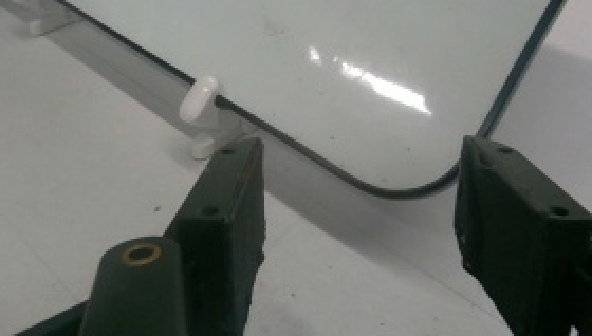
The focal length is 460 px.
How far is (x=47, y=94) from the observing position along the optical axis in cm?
26.0

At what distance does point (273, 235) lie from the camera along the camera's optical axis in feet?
0.624

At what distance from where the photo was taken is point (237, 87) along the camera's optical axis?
0.201m

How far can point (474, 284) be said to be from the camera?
17.2cm

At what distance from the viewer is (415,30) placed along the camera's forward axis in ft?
0.547

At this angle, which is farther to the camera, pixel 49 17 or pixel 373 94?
pixel 49 17

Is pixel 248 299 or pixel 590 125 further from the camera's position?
pixel 590 125

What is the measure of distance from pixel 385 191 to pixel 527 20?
0.076 meters

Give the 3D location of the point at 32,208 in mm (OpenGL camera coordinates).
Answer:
(-113, -17, -205)

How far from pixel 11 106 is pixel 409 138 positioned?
21.5 centimetres

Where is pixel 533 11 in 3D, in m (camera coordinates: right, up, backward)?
(0.080, 0.053, -0.148)

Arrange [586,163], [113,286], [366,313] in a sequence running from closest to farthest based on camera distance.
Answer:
[113,286]
[366,313]
[586,163]

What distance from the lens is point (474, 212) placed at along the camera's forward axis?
0.299ft

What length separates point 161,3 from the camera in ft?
0.760

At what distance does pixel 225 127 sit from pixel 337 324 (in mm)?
103

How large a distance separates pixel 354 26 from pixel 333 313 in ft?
0.359

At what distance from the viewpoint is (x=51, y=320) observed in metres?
0.068

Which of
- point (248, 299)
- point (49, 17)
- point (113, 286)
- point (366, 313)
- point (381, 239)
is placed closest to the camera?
point (113, 286)

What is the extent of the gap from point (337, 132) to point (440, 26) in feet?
0.178

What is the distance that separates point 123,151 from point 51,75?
8.8cm

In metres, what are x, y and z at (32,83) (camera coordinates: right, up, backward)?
(-0.150, 0.049, -0.268)

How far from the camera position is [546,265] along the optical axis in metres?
0.070

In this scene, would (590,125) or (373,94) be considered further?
(590,125)
